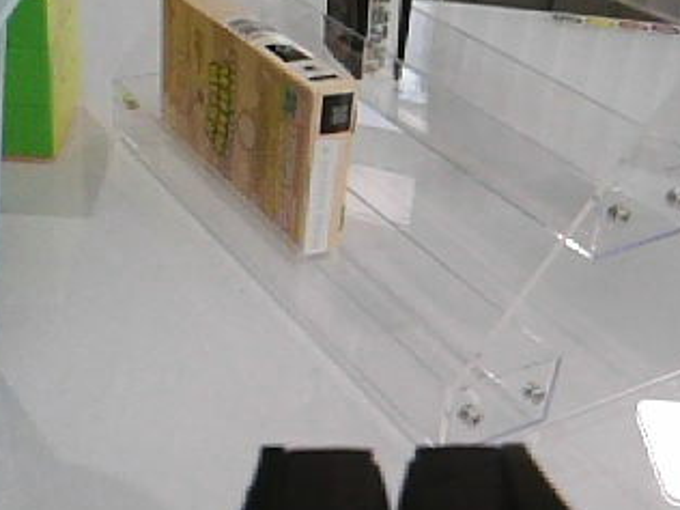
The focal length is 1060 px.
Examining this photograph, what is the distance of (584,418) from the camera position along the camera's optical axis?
41.8cm

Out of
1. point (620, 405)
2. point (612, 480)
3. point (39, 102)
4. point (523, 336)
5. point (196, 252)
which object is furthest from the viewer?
point (39, 102)

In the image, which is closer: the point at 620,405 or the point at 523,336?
the point at 620,405

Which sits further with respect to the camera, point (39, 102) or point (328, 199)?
point (39, 102)

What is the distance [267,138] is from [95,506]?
0.201 meters

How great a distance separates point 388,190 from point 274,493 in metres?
0.473

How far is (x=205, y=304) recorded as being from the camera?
46.0 centimetres

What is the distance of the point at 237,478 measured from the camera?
14.57 inches

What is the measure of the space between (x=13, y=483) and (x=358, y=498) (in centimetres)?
28.6

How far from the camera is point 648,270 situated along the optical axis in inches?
20.62

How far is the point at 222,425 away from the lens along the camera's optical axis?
393 millimetres

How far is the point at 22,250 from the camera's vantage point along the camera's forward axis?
48.4cm

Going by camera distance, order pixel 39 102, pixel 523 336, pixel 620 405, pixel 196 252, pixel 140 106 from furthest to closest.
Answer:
1. pixel 140 106
2. pixel 39 102
3. pixel 196 252
4. pixel 523 336
5. pixel 620 405

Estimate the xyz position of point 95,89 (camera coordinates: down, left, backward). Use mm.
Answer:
(-100, 148, -647)

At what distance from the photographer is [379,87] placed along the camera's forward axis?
1.539ft

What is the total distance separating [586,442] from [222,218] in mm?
212

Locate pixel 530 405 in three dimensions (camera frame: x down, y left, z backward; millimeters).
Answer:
(60, -75, -418)

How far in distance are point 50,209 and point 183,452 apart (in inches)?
7.40

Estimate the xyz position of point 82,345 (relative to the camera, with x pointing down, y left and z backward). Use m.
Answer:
(0.036, 0.102, -0.428)

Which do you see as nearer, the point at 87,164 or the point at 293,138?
the point at 293,138

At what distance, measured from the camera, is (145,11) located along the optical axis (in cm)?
76.6

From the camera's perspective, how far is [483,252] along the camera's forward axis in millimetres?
522
